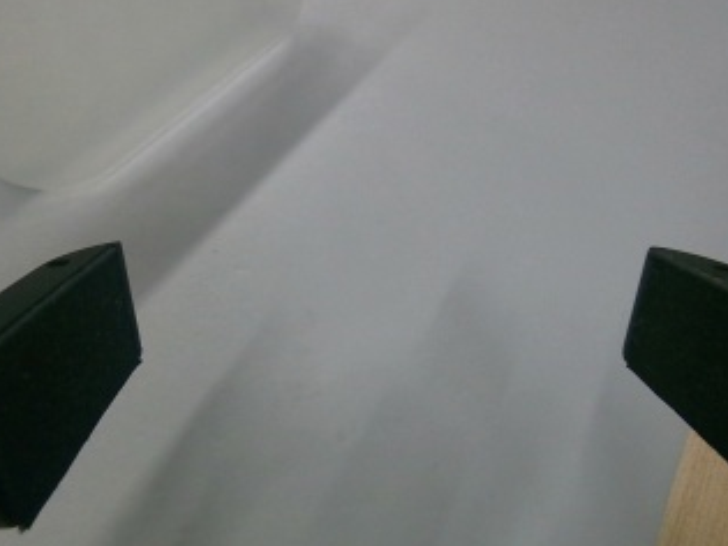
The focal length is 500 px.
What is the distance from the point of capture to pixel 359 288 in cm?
14.3

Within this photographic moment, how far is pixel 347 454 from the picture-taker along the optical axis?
0.119m

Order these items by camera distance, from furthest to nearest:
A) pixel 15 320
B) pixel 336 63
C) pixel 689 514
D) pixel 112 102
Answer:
pixel 336 63 → pixel 112 102 → pixel 689 514 → pixel 15 320

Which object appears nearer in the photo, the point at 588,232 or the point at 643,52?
the point at 588,232

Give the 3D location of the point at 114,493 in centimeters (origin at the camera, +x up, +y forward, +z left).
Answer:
(-5.0, 11.1, 5.6)

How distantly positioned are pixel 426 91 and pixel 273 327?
11.0 cm

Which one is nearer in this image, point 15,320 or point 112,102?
point 15,320

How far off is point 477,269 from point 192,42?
0.113 m

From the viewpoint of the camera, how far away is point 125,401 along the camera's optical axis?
0.399 feet

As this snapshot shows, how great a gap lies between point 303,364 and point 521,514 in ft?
0.204

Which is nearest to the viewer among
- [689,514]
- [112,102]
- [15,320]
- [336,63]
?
[15,320]

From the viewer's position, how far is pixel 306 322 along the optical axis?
137 mm

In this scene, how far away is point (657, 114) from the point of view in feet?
0.635

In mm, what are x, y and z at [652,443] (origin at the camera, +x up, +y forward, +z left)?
(-42, 126, -72)

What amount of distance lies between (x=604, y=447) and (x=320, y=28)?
18.2 cm

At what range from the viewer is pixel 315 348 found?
13.3cm

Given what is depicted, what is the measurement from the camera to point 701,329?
0.078 metres

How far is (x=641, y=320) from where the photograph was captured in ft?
0.295

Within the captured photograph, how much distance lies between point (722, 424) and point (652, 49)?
0.640 ft

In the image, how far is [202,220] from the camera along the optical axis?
151mm

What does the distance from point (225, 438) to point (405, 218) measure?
0.272ft

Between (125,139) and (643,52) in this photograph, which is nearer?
(125,139)

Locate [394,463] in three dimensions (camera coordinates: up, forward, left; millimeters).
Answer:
(-45, 119, -7)
